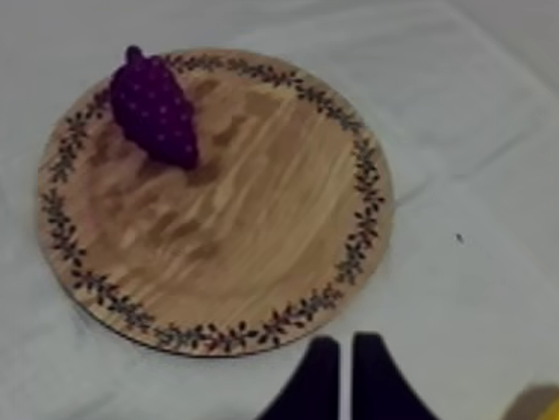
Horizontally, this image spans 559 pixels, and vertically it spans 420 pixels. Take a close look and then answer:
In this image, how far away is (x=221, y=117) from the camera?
0.535 meters

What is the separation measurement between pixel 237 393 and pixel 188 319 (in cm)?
6.5

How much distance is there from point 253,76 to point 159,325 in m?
0.259

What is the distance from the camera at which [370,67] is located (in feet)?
1.939

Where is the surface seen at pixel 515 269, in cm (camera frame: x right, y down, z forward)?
(20.9, 5.3, 49.2)

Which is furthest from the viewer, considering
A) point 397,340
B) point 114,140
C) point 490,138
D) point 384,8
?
point 384,8

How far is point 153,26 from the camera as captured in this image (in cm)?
58.5

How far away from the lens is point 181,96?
1.615 feet

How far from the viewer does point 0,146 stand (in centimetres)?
49.1

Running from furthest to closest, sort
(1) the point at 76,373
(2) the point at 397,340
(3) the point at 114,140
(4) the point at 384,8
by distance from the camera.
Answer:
(4) the point at 384,8, (3) the point at 114,140, (2) the point at 397,340, (1) the point at 76,373

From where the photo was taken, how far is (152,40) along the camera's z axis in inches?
22.60

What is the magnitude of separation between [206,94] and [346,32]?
17.6 centimetres

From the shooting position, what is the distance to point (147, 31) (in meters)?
0.580

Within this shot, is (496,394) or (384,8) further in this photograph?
(384,8)

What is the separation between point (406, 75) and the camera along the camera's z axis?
0.593 meters

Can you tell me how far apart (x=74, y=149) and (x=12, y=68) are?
13.2 centimetres

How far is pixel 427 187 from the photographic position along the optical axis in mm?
524

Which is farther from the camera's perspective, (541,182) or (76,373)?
(541,182)

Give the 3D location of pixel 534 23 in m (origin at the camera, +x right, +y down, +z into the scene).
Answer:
(0.289, -0.220, 0.614)

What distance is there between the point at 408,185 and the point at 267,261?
15.1cm

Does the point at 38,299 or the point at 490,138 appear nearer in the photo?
the point at 38,299

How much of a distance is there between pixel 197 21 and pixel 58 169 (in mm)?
222

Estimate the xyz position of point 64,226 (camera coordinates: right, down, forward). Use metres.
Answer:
(-0.174, 0.013, 0.453)
